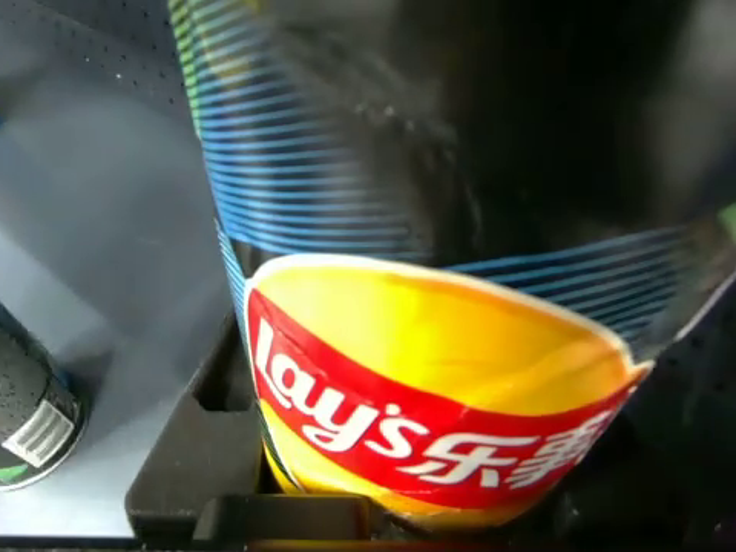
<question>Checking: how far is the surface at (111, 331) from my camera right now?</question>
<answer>Depth: 12.6 in.</answer>
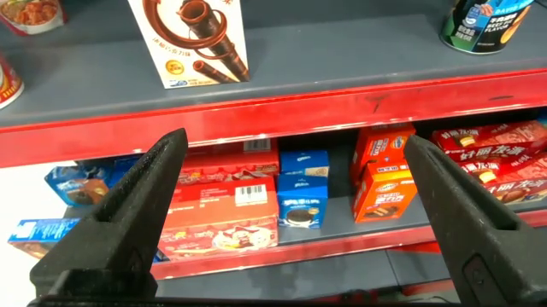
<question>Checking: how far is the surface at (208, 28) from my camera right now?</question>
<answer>Depth: 9.3 in.</answer>
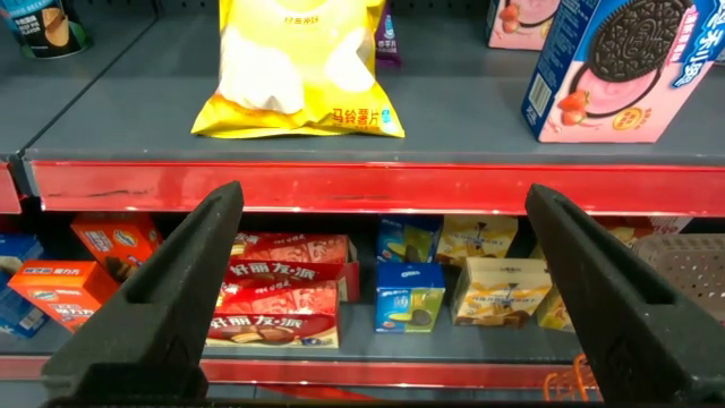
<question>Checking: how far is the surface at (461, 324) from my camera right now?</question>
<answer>Depth: 23.6 in.</answer>
